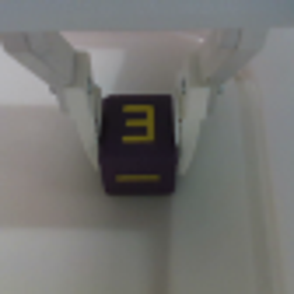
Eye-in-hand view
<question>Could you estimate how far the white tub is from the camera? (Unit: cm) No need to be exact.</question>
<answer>The white tub sits about 16 cm away.</answer>
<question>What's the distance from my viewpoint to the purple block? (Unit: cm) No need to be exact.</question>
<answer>Estimated at 17 cm.</answer>
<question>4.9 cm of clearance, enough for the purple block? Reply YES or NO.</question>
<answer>YES</answer>
